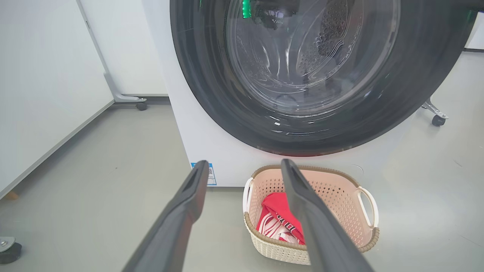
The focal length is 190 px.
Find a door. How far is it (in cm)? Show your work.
Position in the image: (397, 95)
Edge pixels: (185, 78), (445, 78)
Span in the image = 445 - 185 = 260 px
Actual span ≈ 42.4 cm
Depth = focal length · actual span / span in the image = 190 · 42.4 / 260 = 31.0 cm
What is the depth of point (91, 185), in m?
0.638
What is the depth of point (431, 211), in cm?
52.4
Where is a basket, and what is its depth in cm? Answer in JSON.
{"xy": [276, 251], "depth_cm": 35.5}
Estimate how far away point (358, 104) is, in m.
0.366
